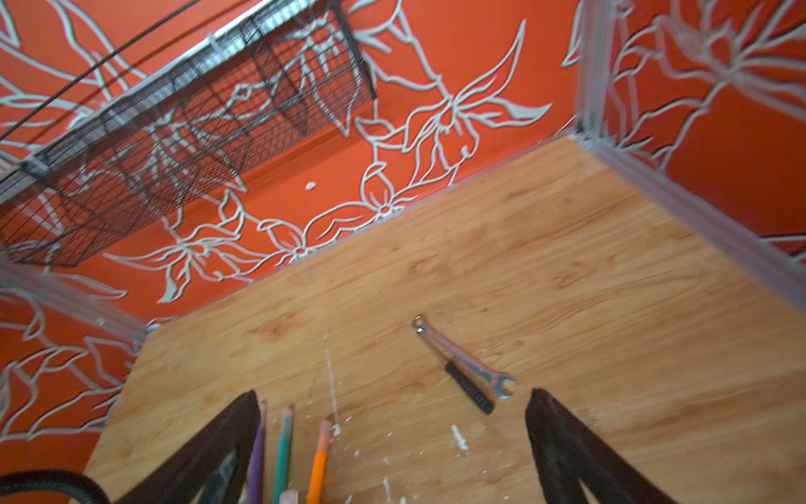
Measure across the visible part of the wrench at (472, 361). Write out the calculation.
True size ≈ 15.3 cm
Endpoints: (416, 317), (503, 386)
Size in the image = √((503 - 416)² + (386 - 317)²) = 111 px
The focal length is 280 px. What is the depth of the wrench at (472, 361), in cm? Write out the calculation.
Distance from the camera = focal length · true size / size in the image = 280 · 15.3 / 111 = 38.6 cm
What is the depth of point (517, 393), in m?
0.341
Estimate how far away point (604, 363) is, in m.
0.324
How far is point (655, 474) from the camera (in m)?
0.260
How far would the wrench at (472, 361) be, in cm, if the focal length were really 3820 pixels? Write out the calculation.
Distance from the camera = focal length · true size / size in the image = 3820 · 15.3 / 111 = 526.5 cm
